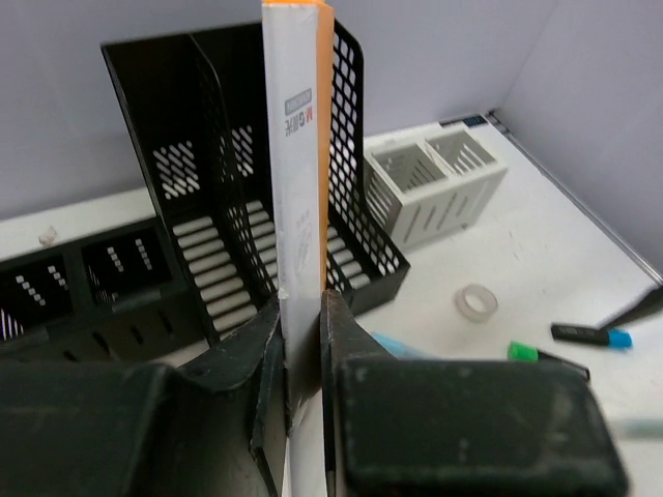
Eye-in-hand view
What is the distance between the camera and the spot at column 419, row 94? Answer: 75.1 centimetres
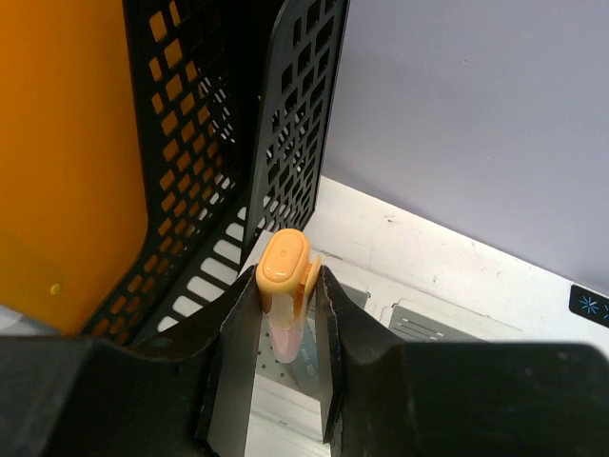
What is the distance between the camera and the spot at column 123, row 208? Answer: 28.0 centimetres
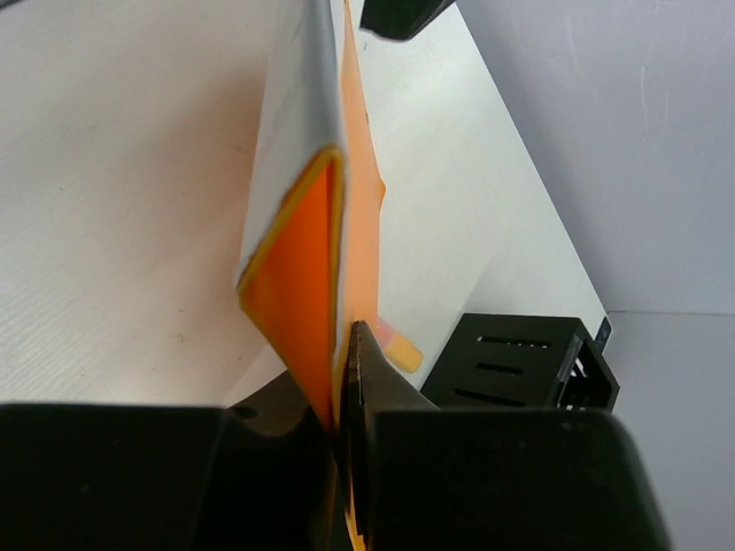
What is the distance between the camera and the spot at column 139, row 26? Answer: 29.1 centimetres
